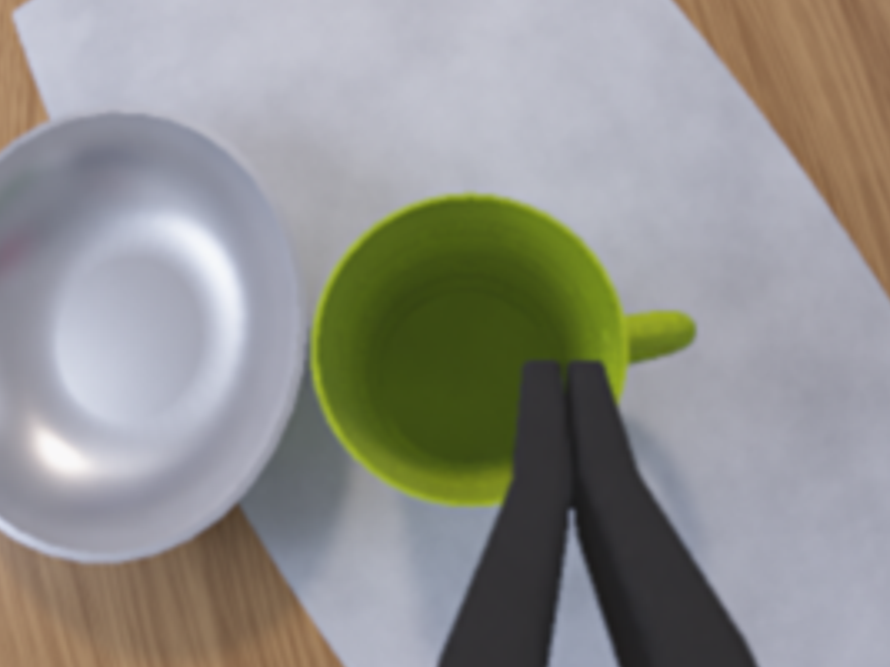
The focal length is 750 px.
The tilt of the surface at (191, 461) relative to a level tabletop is 34 degrees.
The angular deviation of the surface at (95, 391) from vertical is 90 degrees.
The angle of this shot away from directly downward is 8 degrees.
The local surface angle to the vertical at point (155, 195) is 56 degrees.
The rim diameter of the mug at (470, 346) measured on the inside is 71 millimetres.
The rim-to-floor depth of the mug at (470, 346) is 94 millimetres.
